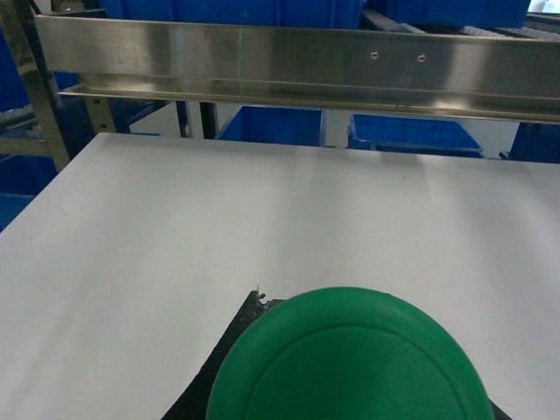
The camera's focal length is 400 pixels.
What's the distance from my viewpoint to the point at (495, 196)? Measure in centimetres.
54.4 cm.
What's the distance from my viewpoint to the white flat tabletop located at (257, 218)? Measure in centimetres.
49.9 cm.
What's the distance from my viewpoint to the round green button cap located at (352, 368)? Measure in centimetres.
6.6 cm.
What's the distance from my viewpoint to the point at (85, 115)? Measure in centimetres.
81.0 cm.
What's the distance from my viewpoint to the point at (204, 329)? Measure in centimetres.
36.8 cm.
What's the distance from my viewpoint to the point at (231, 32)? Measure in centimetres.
50.5 cm.
